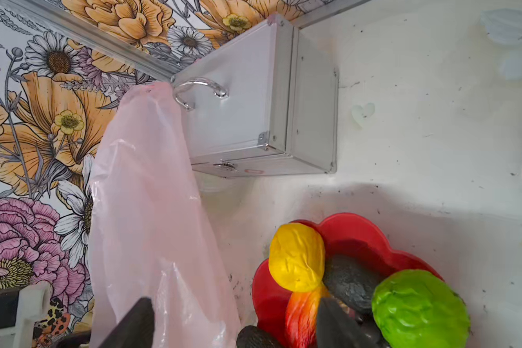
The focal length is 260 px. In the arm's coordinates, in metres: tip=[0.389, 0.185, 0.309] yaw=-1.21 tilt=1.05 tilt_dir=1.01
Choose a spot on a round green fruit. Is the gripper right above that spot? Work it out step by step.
Round green fruit: pixel (421, 316)
Going straight down, the gripper lands at: (412, 273)
Offset right in the picture ≈ 0.006 m
Offset up in the picture ≈ -0.029 m
Picture right, in the arm's axes = (cos(yaw), sin(yaw)) = (cos(-1.21), sin(-1.21)) = (0.353, -0.936)
Picture up, in the arm's axes = (-sin(yaw), cos(yaw)) = (0.936, 0.353)
Move = offset right × picture right + offset up × picture up = 0.006 × (0.353, -0.936) + (-0.029) × (0.936, 0.353) = (-0.025, -0.016) m
New position = tip + move = (0.389, 0.185) + (-0.025, -0.016) = (0.364, 0.169) m
Length of the move = √((-0.025)² + (-0.016)²) = 0.030 m
Lined up (within 0.02 m)? 0.030 ≥ 0.02, so no
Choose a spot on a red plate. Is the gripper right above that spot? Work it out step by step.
Red plate: pixel (353, 238)
Going straight down, the gripper lands at: (412, 273)
Offset right in the picture ≈ -0.074 m
Offset up in the picture ≈ 0.030 m
Picture right, in the arm's axes = (cos(yaw), sin(yaw)) = (cos(-1.21), sin(-1.21)) = (0.353, -0.936)
Picture up, in the arm's axes = (-sin(yaw), cos(yaw)) = (0.936, 0.353)
Move = offset right × picture right + offset up × picture up = -0.074 × (0.353, -0.936) + 0.030 × (0.936, 0.353) = (0.002, 0.080) m
New position = tip + move = (0.389, 0.185) + (0.002, 0.080) = (0.391, 0.265) m
Length of the move = √(0.002² + 0.080²) = 0.080 m
Lined up (within 0.02 m)? 0.080 ≥ 0.02, so no
